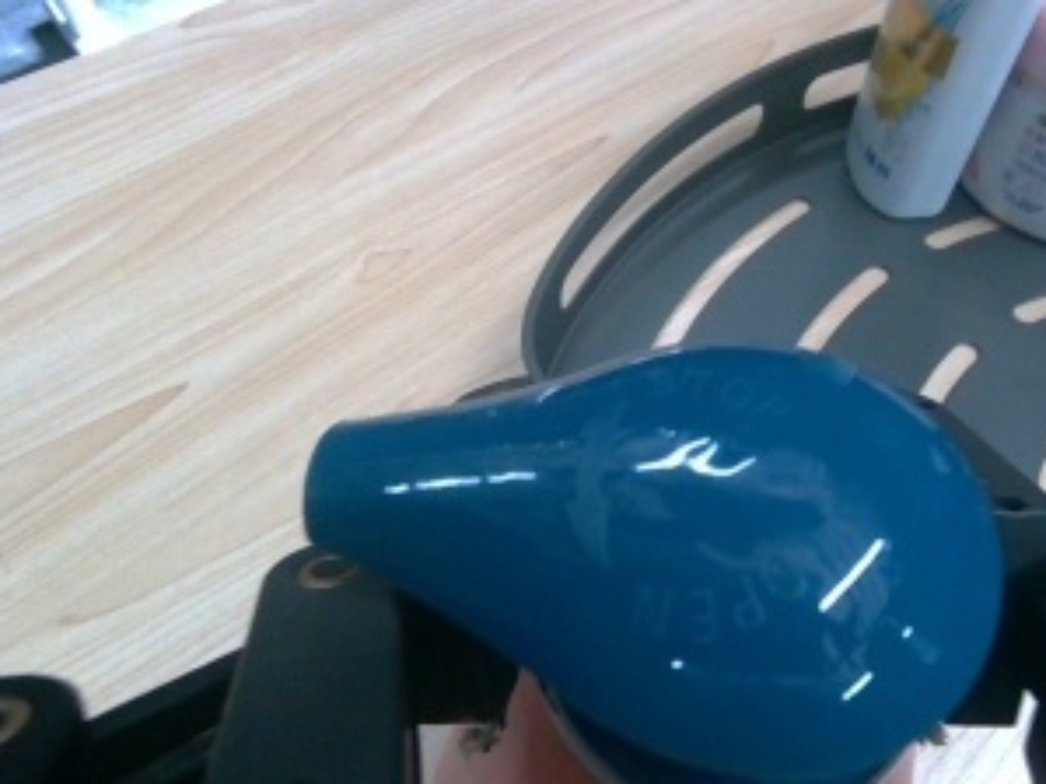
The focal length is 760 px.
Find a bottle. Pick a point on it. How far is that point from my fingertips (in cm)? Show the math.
Where the fingertips would meet: pixel (687, 471), depth ≈ 11.4 cm
Bottle: pixel (949, 43), depth ≈ 21.9 cm
Forward = object depth − fingertip depth = 21.9 − 11.4 = 10.5 cm
Right of the fingertips ≈ 8.5 cm
Down from the fingertips ≈ -11.7 cm
Total distance = √(forward² + right² + down²) = √(10.5² + 8.5² + (-11.7)²) = 17.9 cm
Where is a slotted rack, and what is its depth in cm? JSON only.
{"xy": [729, 250], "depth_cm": 26.6}
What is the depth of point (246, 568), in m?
0.203
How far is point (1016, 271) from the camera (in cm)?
26.1
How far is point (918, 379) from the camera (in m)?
0.238
